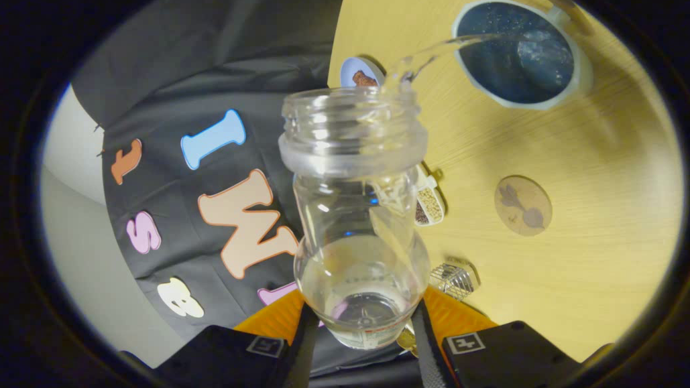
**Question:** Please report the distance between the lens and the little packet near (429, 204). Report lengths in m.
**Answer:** 0.369

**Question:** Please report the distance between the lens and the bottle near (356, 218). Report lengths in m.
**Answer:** 0.075

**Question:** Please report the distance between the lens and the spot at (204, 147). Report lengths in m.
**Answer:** 0.689

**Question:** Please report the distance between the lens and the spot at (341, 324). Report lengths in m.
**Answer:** 0.089

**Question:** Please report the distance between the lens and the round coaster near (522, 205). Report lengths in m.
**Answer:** 0.198

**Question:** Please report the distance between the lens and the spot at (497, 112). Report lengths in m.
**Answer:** 0.182

